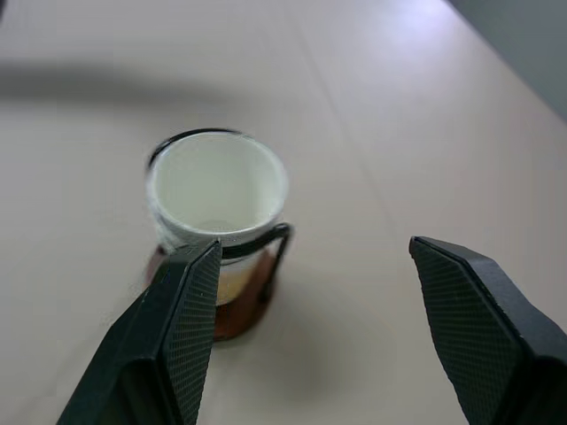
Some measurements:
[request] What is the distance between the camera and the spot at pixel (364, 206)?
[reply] 377 millimeters
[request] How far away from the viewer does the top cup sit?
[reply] 228 millimeters
